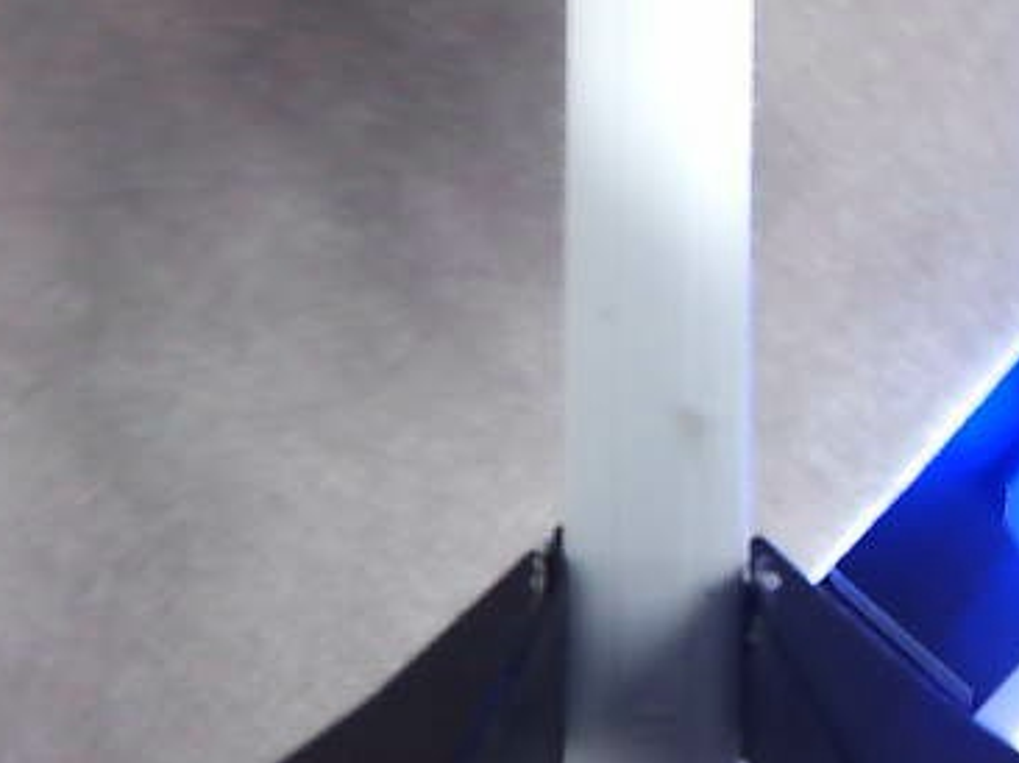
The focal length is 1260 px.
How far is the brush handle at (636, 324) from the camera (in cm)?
11.6
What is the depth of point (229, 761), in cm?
25.3
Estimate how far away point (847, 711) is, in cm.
9.3
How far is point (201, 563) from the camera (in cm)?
25.1
